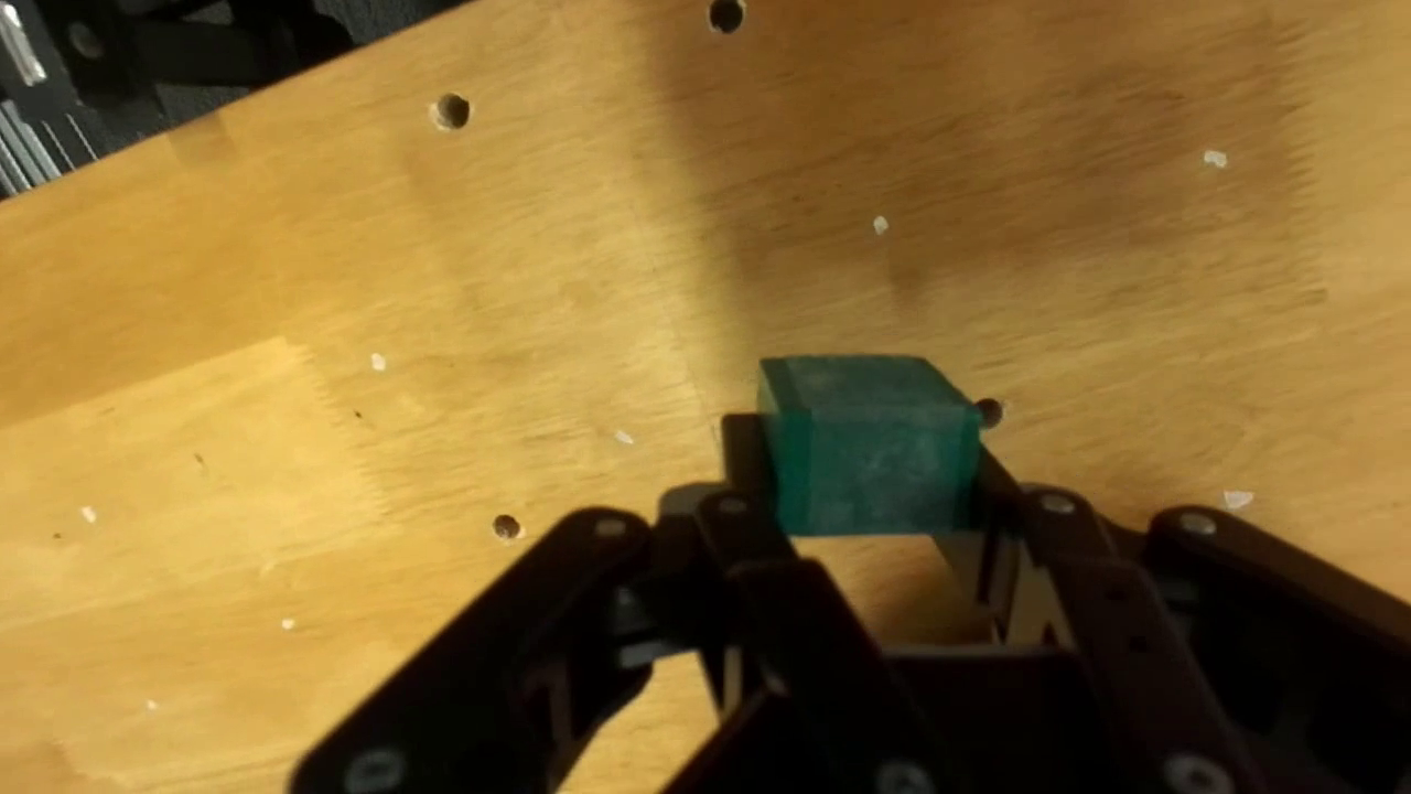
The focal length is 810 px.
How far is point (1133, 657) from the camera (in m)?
0.09
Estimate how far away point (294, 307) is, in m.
0.26
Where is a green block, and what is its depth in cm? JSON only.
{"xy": [869, 417], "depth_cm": 14.2}
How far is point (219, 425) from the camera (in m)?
0.28
